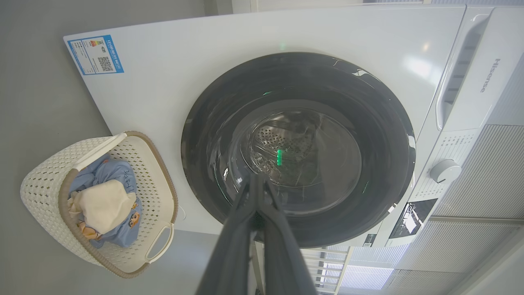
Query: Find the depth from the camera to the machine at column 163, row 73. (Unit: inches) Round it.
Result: Approx. 14in
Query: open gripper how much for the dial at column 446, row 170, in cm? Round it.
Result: Approx. 5cm
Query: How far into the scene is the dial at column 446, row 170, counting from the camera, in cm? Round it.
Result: Approx. 39cm
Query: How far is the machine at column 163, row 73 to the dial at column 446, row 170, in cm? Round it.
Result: Approx. 58cm
